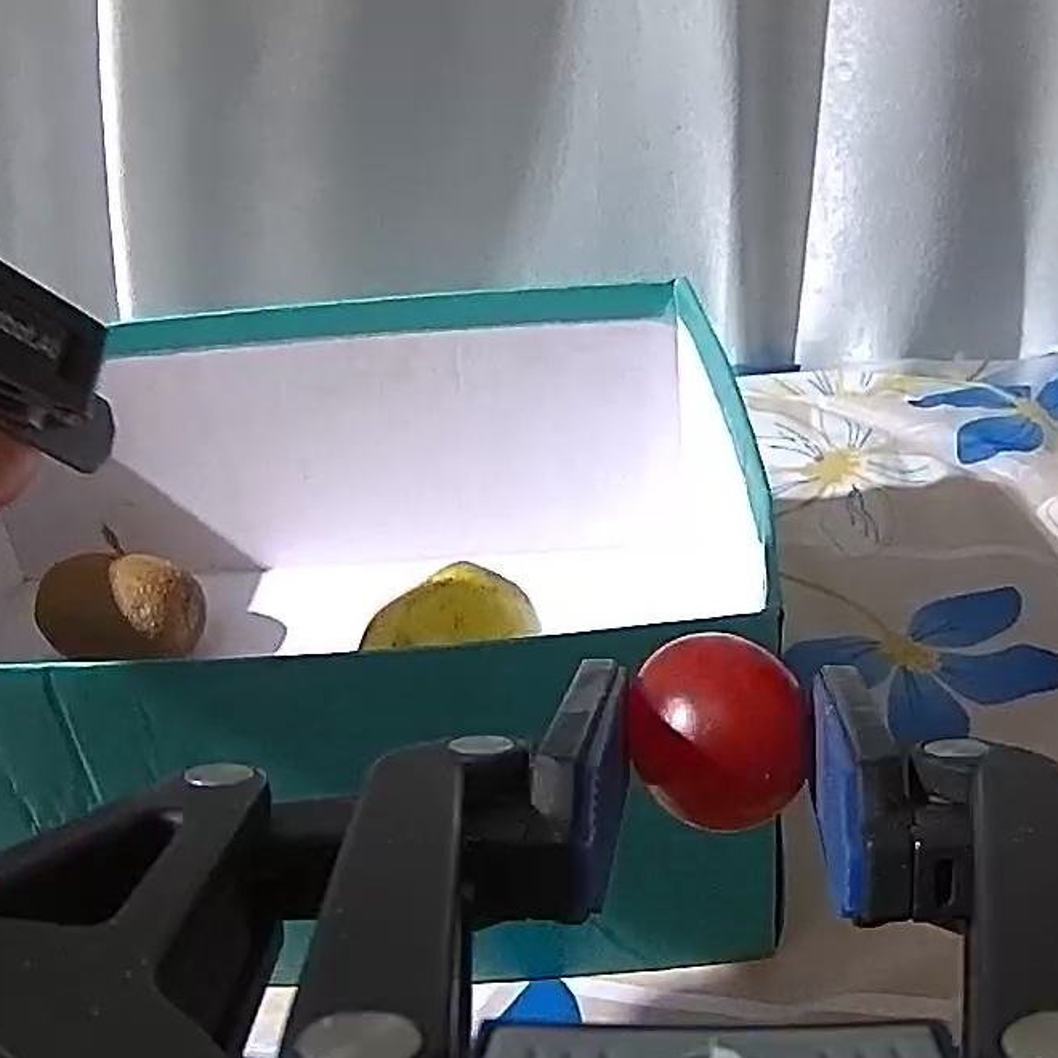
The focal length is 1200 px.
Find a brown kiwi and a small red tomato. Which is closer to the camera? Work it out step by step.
Brown kiwi: at (103, 606), depth ≈ 38.2 cm
Small red tomato: at (717, 722), depth ≈ 12.7 cm
Comparison: 12.7 < 38.2
Closer to the camera: small red tomato
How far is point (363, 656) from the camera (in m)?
0.23
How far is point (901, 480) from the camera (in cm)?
49.9
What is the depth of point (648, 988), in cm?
27.5
